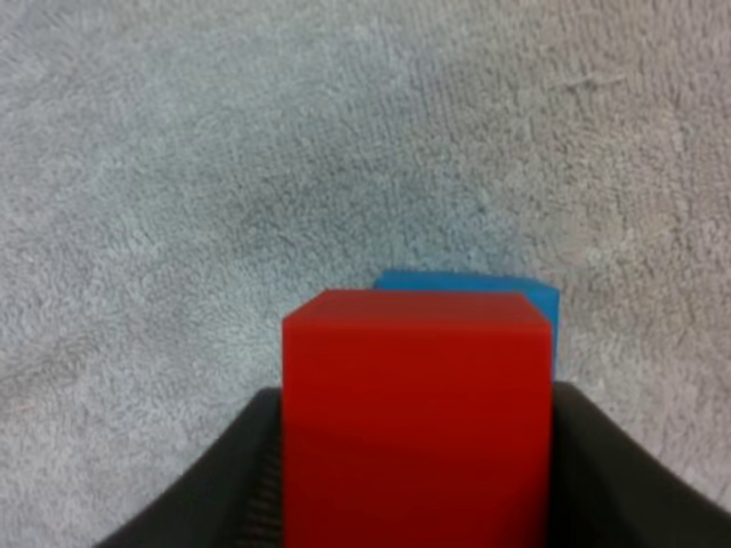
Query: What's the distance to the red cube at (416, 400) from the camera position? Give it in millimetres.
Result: about 103 mm
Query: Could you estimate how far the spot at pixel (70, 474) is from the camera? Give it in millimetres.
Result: about 203 mm
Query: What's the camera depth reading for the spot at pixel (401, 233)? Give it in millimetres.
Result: about 196 mm
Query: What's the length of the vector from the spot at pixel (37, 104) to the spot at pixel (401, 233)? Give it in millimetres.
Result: about 107 mm
